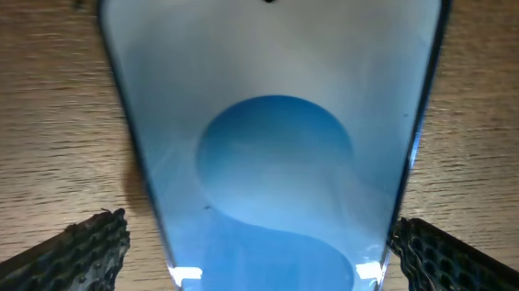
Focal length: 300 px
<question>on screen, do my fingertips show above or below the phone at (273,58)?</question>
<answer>below</answer>
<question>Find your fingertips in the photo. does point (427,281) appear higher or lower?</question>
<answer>lower</answer>
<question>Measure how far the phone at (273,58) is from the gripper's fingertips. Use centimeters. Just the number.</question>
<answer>6</answer>
